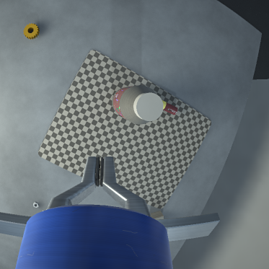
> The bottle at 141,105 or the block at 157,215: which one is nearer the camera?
The bottle
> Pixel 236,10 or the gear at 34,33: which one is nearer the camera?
The gear at 34,33
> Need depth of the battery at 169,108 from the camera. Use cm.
34.2 centimeters
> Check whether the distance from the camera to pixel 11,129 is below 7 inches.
No
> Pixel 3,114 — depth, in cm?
29.4 centimeters
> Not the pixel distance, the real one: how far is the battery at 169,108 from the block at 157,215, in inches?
8.1 inches
